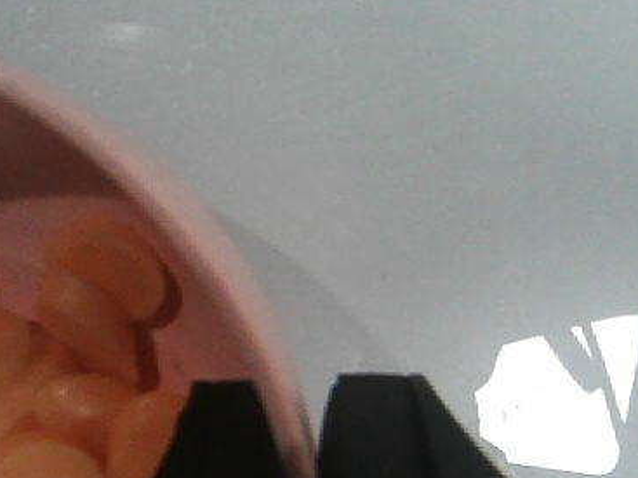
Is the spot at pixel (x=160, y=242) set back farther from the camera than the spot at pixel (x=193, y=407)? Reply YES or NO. YES
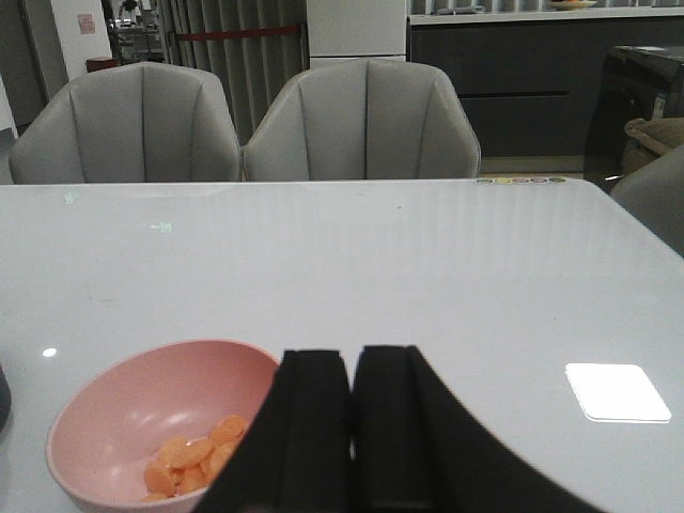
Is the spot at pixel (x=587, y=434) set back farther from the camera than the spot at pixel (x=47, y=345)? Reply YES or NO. NO
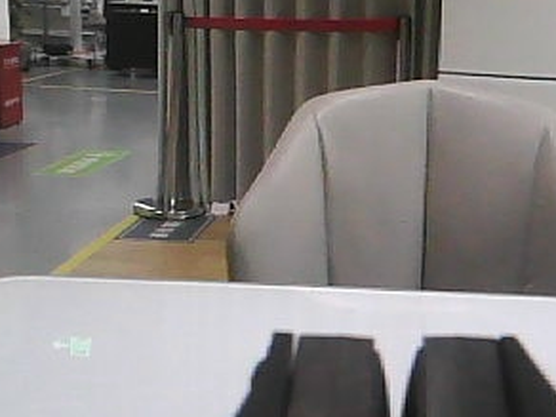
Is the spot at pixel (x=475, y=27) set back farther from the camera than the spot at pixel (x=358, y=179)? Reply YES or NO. YES
